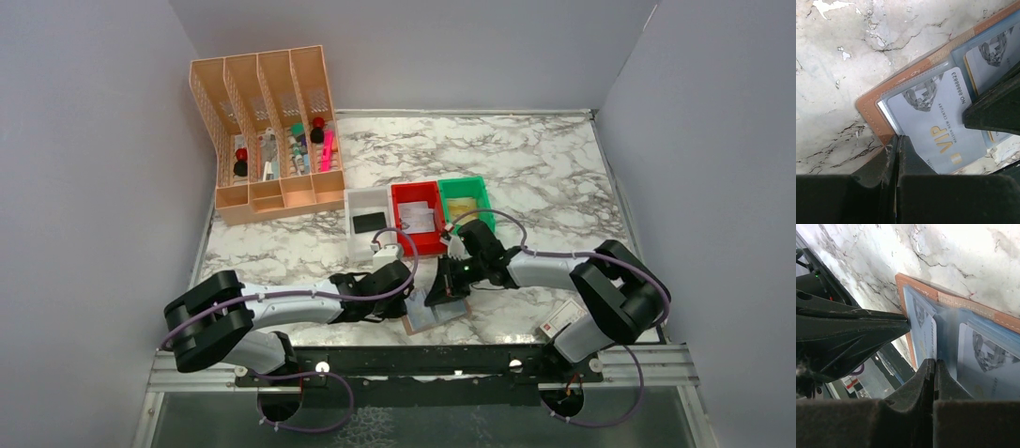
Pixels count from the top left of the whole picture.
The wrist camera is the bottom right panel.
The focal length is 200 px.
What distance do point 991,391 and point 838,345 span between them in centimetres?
12.3

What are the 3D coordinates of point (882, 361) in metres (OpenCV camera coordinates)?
(-0.040, 0.042, 0.345)

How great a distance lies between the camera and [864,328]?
164 millimetres

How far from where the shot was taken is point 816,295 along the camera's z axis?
1.308 ft

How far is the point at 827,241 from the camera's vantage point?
306 mm

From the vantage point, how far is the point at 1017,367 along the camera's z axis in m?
0.09

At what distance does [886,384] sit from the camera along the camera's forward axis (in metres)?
0.41

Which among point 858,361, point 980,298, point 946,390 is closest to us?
point 946,390

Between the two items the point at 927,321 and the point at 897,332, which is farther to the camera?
the point at 897,332

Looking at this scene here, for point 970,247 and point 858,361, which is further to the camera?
point 858,361

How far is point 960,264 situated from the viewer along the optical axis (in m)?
0.11

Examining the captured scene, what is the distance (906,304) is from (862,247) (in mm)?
82

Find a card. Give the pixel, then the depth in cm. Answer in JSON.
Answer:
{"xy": [998, 364], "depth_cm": 10.0}

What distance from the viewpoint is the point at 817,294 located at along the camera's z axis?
0.40 m

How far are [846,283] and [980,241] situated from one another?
0.27m

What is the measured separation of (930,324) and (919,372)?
0.04 meters

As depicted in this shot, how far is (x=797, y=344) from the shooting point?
16.1cm

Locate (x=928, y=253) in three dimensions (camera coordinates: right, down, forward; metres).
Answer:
(0.013, -0.052, 0.127)
